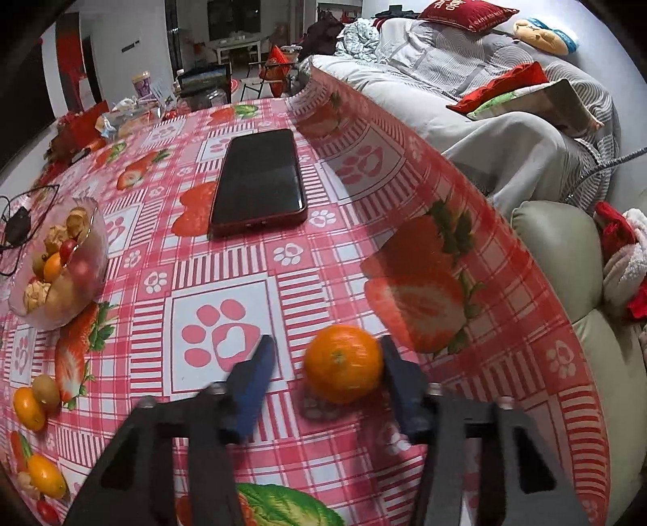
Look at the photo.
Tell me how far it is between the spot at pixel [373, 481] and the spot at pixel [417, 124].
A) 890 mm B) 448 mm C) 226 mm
A
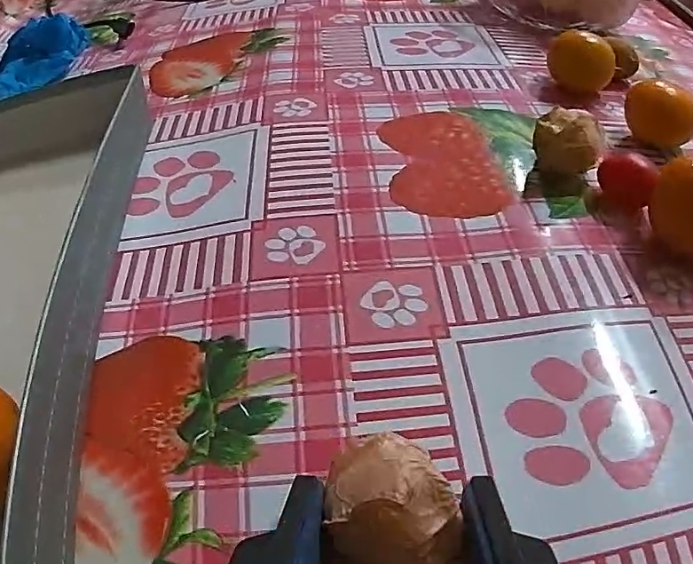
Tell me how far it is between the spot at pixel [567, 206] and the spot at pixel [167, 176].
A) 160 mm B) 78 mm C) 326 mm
A
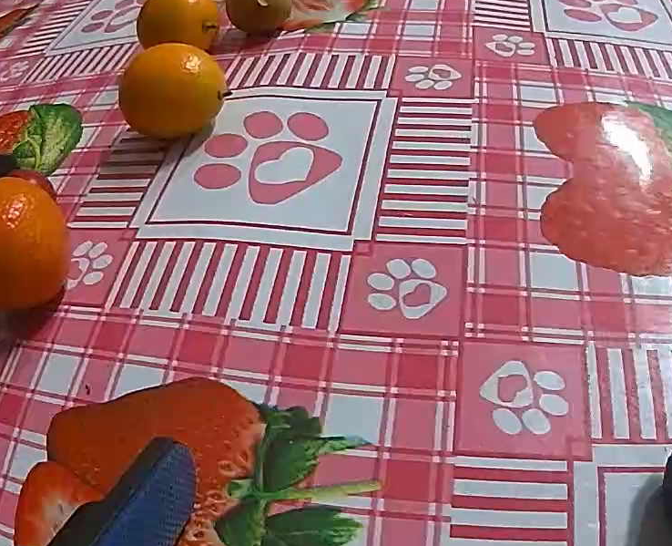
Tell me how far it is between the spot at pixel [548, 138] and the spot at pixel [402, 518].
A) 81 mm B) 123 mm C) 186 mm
B
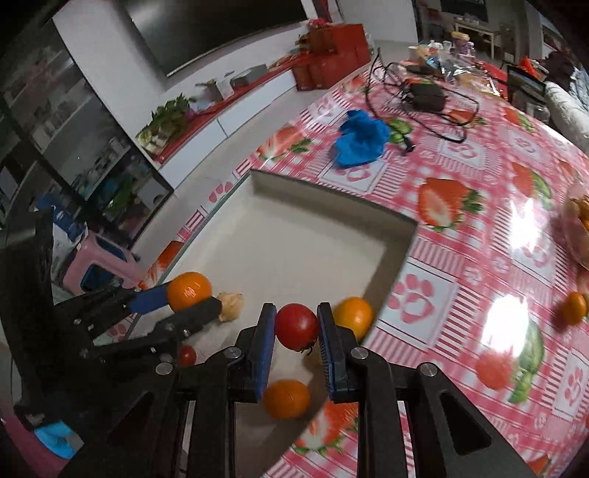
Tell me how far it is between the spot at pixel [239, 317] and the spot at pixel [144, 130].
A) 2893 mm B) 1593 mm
B
